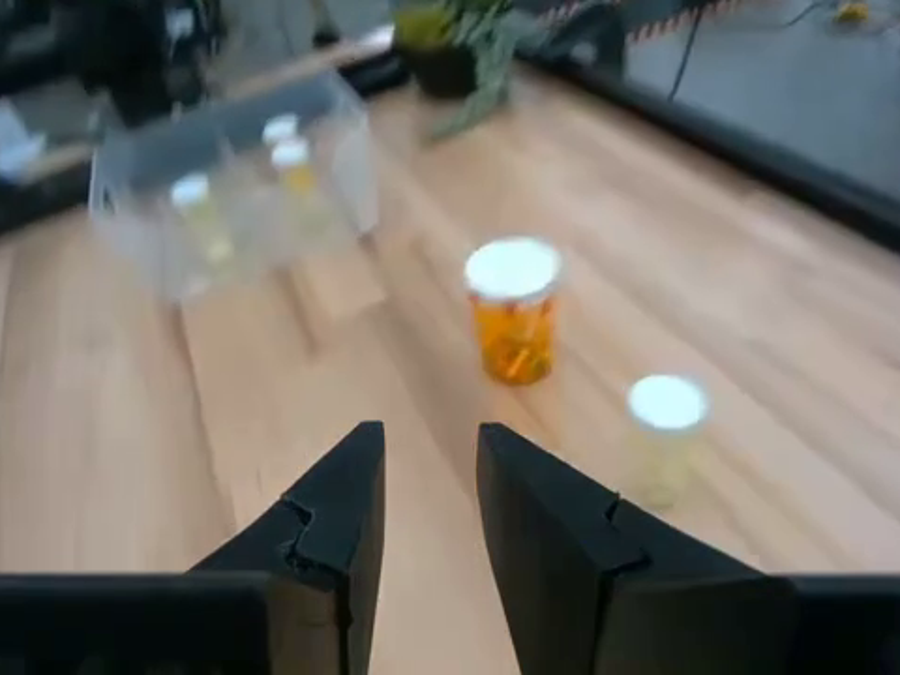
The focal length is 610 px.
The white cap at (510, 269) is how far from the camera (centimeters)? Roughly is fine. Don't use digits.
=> Thirty centimetres
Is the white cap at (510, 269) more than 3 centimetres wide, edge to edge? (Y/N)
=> Y
